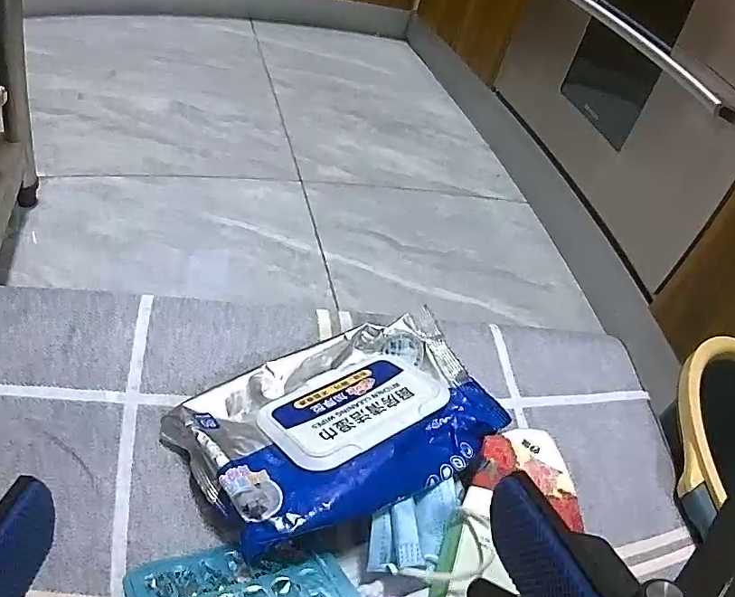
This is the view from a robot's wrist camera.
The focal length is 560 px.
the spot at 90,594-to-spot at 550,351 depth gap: 8 inches
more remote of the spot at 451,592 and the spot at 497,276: the spot at 497,276
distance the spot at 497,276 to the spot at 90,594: 29 inches
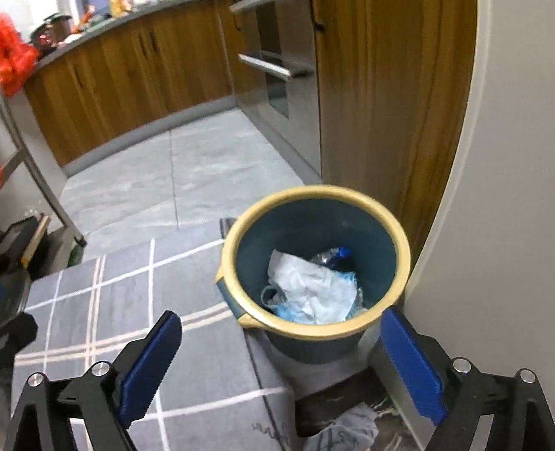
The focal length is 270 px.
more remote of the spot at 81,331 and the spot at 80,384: the spot at 81,331
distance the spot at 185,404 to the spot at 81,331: 9 inches
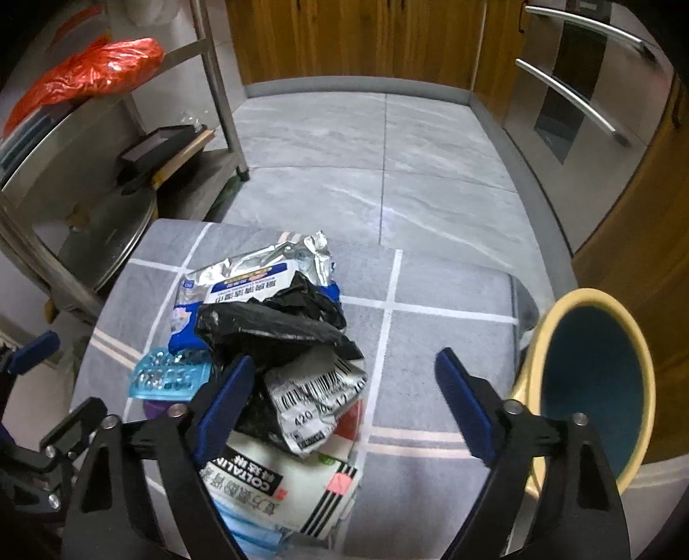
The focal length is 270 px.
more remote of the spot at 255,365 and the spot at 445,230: the spot at 445,230
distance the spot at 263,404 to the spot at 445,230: 23 inches
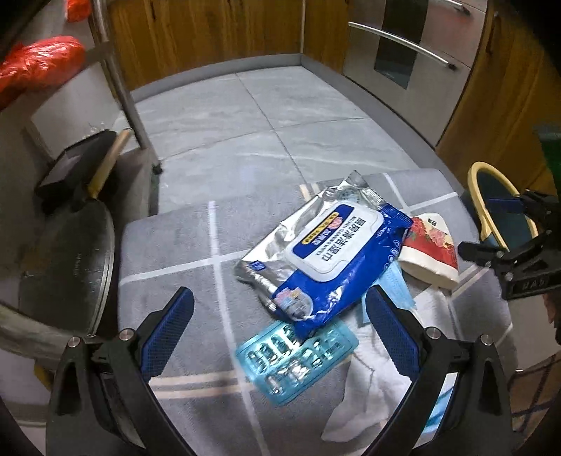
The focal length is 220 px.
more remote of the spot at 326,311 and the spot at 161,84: the spot at 161,84
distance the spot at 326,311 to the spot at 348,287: 1 inch
